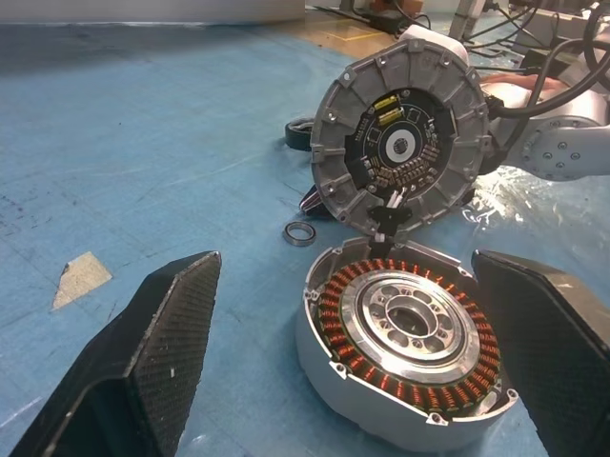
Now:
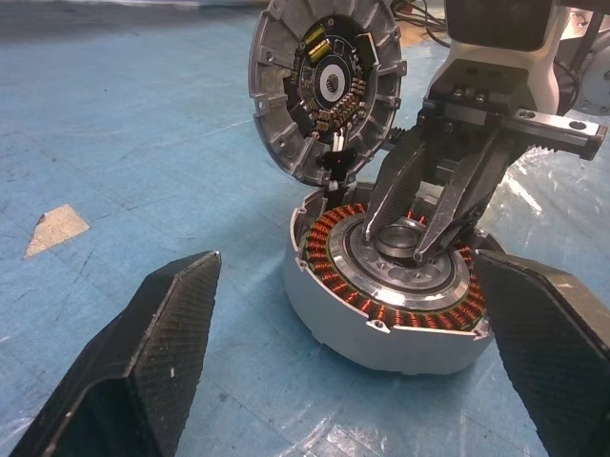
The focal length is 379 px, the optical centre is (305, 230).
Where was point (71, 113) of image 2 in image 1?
[89, 151]
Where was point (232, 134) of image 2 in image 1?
[244, 170]
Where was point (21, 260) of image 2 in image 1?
[49, 313]
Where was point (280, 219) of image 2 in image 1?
[295, 263]
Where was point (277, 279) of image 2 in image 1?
[294, 329]
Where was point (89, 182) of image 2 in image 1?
[109, 227]
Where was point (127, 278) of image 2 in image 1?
hidden
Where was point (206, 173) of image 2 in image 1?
[221, 215]
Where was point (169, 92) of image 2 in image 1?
[181, 125]
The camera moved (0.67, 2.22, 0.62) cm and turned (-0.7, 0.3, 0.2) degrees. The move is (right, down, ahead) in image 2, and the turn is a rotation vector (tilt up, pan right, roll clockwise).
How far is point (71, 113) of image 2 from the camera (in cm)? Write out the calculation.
Same point in image 1: (89, 151)
Lens distortion: small
With the camera's turn undone = (89, 151) rotated by (0.7, -0.3, -0.2) degrees = (86, 147)
Disparity in y = 147 - 113 = 34 px
Pixels from centre = 147 - 230 = -83 px
Depth = (focal length * move down - pixels from centre * move ahead) / disparity = (379 * 2.22 - (-83) * 0.62) / 34 = (841.38 - (-51.46)) / 34 = 892.84 / 34 = 26.3 cm
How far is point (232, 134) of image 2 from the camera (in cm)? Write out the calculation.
Same point in image 1: (244, 170)
Lens distortion: small
With the camera's turn undone = (244, 170) rotated by (0.7, -0.3, -0.2) degrees = (242, 165)
Disparity in y = 165 - 134 = 31 px
Pixels from centre = 165 - 230 = -65 px
Depth = (focal length * move down - pixels from centre * move ahead) / disparity = (379 * 2.22 - (-65) * 0.62) / 31 = (841.38 - (-40.3)) / 31 = 881.68 / 31 = 28.4 cm
